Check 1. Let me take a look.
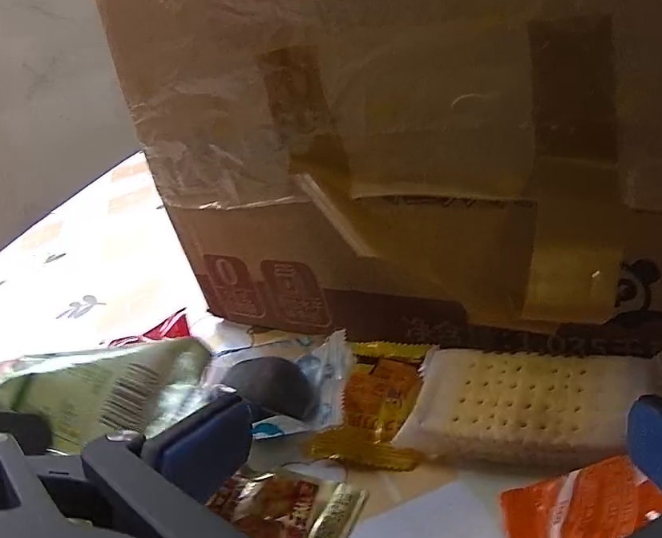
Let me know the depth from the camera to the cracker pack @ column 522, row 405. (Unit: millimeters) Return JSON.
{"estimate_mm": 227}
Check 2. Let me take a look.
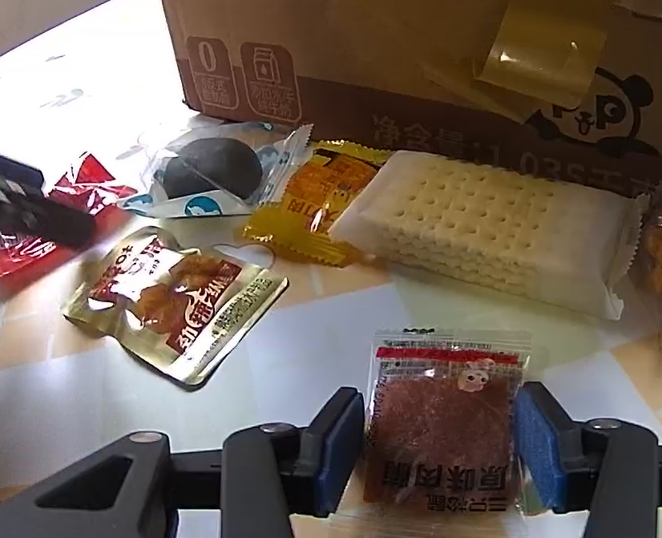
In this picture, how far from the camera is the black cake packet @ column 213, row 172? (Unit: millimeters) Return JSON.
{"estimate_mm": 246}
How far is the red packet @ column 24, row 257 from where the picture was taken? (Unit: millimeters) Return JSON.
{"estimate_mm": 256}
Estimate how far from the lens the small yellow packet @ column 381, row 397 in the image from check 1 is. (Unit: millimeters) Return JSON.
{"estimate_mm": 263}
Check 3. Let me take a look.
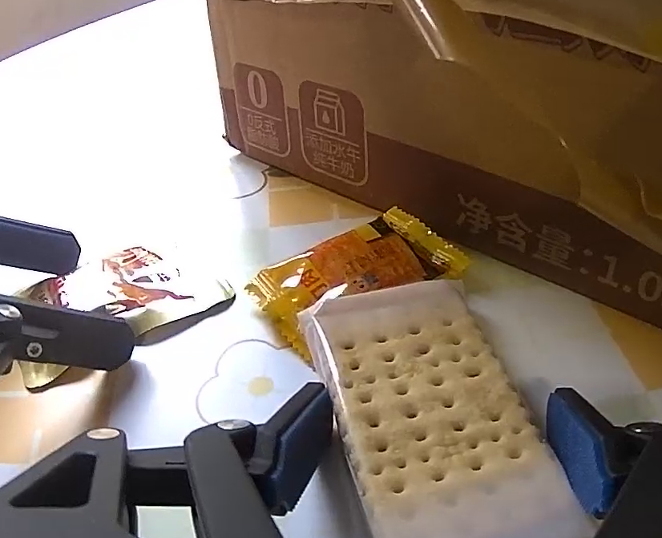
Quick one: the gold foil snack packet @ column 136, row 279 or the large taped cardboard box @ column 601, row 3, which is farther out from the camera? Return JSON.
{"estimate": "gold foil snack packet"}
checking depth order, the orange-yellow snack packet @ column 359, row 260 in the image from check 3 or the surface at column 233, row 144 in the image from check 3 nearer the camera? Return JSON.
{"estimate": "orange-yellow snack packet @ column 359, row 260 in the image from check 3"}
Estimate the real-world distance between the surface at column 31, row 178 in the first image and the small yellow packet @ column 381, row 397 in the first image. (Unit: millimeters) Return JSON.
{"estimate_mm": 1155}
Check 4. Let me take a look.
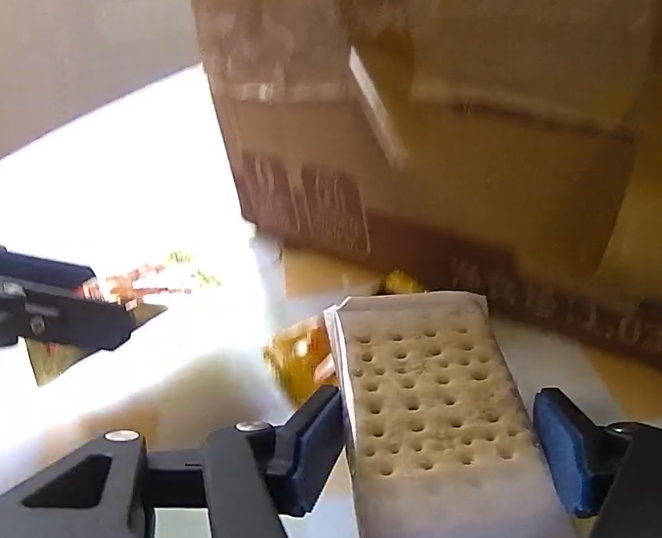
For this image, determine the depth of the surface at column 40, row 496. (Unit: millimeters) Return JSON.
{"estimate_mm": 75}
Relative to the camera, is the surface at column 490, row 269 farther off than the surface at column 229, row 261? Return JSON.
{"estimate": false}
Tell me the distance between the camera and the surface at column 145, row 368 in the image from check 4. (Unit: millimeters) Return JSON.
{"estimate_mm": 253}
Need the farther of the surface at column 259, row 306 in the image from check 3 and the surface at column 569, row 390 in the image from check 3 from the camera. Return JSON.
{"estimate": "surface at column 259, row 306 in the image from check 3"}
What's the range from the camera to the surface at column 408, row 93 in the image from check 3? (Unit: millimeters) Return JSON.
{"estimate_mm": 200}
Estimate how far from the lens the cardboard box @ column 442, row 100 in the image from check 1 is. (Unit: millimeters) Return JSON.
{"estimate_mm": 206}
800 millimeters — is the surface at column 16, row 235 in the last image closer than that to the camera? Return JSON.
{"estimate": true}
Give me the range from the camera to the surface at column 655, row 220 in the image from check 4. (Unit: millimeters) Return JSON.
{"estimate_mm": 113}
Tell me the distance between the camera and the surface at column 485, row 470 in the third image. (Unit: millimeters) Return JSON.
{"estimate_mm": 117}
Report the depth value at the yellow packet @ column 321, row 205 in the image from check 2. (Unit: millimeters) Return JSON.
{"estimate_mm": 240}
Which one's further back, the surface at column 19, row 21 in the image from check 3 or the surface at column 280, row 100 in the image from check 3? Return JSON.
{"estimate": "surface at column 19, row 21 in the image from check 3"}
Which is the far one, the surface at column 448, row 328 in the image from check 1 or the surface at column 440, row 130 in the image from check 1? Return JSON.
{"estimate": "surface at column 448, row 328 in the image from check 1"}
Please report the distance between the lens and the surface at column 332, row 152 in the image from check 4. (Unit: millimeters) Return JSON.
{"estimate_mm": 246}
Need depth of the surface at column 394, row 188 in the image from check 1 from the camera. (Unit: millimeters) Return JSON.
{"estimate_mm": 239}
